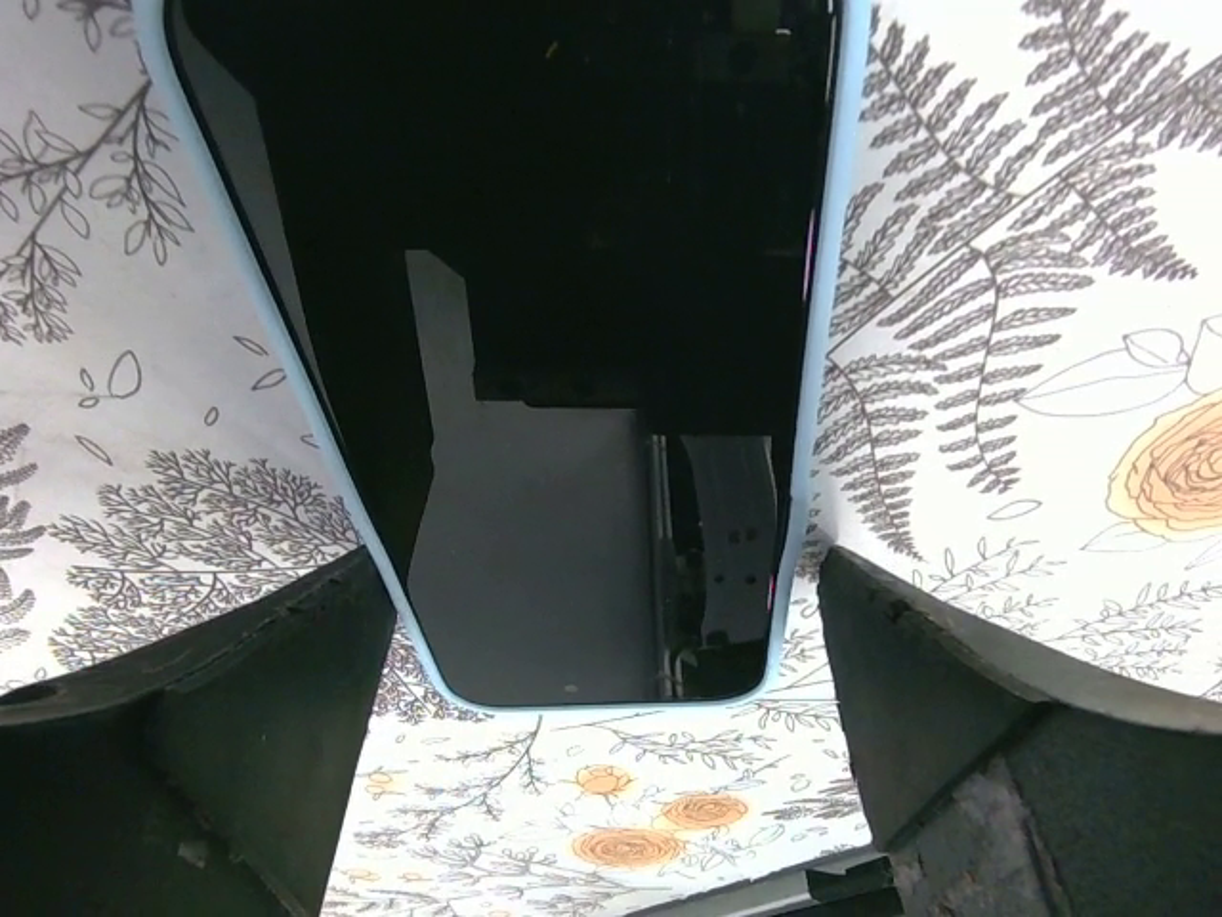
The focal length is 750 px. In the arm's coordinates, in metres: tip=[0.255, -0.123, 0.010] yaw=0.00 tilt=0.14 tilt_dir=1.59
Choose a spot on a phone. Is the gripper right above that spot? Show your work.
Phone: pixel (531, 230)
Going straight down, the gripper lands at: (604, 562)
Offset right in the picture ≈ -0.009 m
Offset up in the picture ≈ 0.072 m
Picture right, in the arm's axes = (cos(yaw), sin(yaw)) = (cos(0.00), sin(0.00)) = (1.000, 0.000)
Picture up, in the arm's axes = (-sin(yaw), cos(yaw)) = (0.000, 1.000)
Move = offset right · picture right + offset up · picture up = -0.009 · (1.000, 0.000) + 0.072 · (0.000, 1.000) = (-0.009, 0.072) m
Target = tip + move = (0.255, -0.123) + (-0.009, 0.072) = (0.246, -0.051) m
Distance to move = √((-0.009)² + 0.072²) = 0.073 m
Lined up (within 0.02 m)? 0.073 ≥ 0.02, so no
